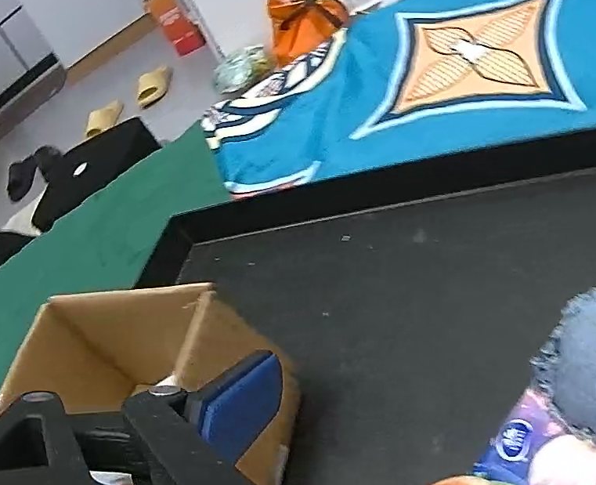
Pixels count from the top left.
Prompt: closest to cam between the spot at (207, 156) and the spot at (89, 323)?
A: the spot at (89, 323)
B: the spot at (207, 156)
Response: A

Prompt: What's the distance from my viewpoint to the spot at (127, 104)?
A: 1117 millimeters
B: 606 millimeters
C: 2059 millimeters
Response: C

Prompt: Tell which is farther away: the spot at (405, 230) or the spot at (486, 480).
A: the spot at (405, 230)
B: the spot at (486, 480)
Response: A

